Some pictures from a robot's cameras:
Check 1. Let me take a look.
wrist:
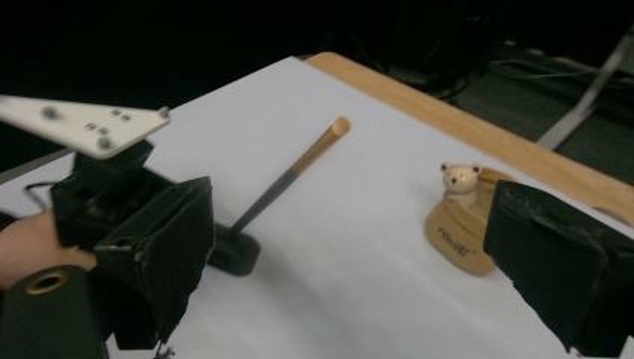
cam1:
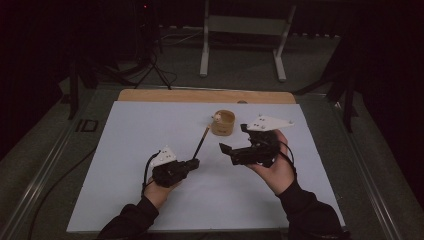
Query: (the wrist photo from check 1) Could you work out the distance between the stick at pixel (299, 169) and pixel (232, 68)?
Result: Estimated: 50.7 in.
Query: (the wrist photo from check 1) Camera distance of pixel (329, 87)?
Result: I'd estimate 21.9 in.
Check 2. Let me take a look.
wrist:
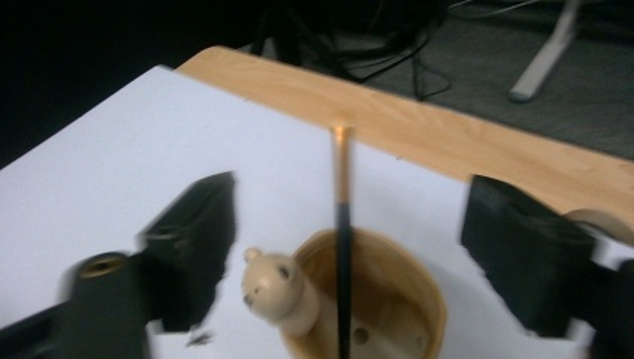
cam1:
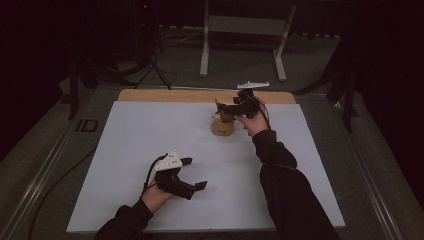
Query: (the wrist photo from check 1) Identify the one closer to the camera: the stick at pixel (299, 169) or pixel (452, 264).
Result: The stick at pixel (299, 169) is closer.
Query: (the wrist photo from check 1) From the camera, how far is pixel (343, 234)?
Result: Estimated at 13.9 in.
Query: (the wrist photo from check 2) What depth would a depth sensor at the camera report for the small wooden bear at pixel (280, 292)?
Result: The camera is 5.0 in from the small wooden bear at pixel (280, 292).
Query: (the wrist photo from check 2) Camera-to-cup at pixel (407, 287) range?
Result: Looks like 6.7 in.
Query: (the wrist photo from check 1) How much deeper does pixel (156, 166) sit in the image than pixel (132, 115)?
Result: It's 8.6 in deeper.
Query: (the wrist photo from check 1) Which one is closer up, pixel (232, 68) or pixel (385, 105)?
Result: Pixel (385, 105) is the nearer one.
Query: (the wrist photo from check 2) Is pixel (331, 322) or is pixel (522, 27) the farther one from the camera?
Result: Pixel (522, 27) is the farther one.
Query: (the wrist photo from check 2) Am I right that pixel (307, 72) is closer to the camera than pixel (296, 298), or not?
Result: nope
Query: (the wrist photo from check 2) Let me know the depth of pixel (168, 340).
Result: Looks like 8.9 in.
